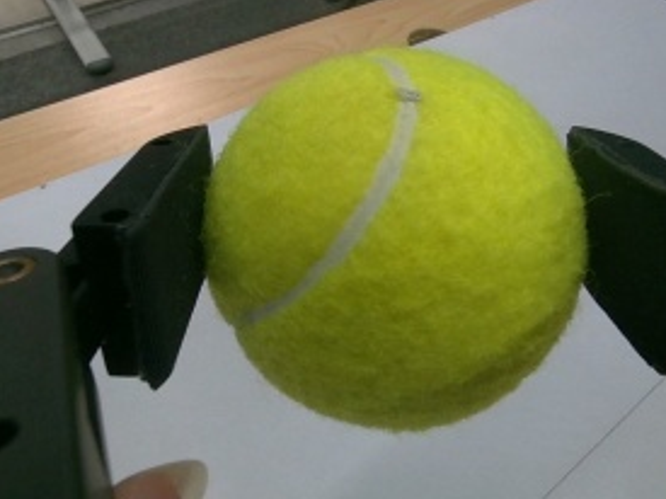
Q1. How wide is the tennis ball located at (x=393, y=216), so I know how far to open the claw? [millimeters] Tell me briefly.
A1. The tennis ball located at (x=393, y=216) is approximately 57 millimeters in width.

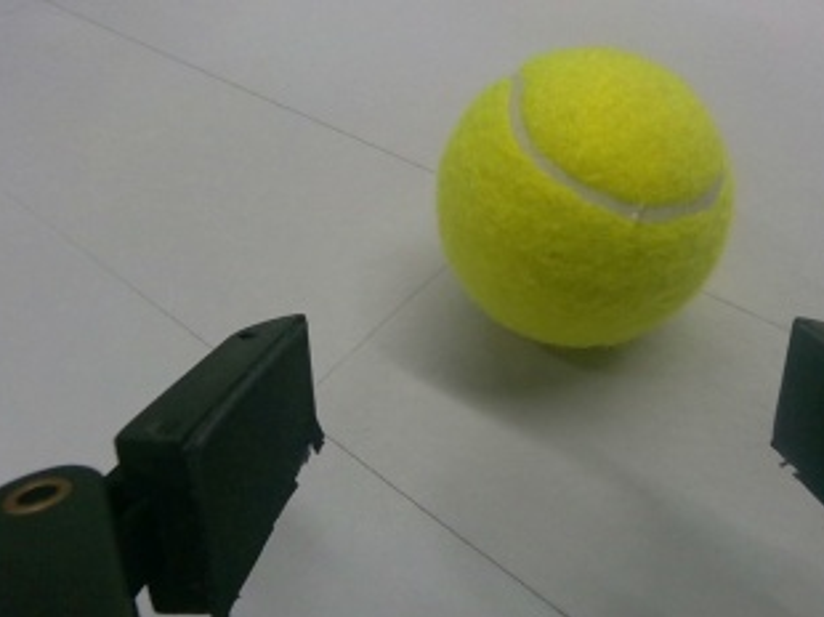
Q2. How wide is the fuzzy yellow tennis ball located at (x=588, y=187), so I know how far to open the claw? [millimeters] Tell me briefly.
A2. The fuzzy yellow tennis ball located at (x=588, y=187) is approximately 59 millimeters in width.

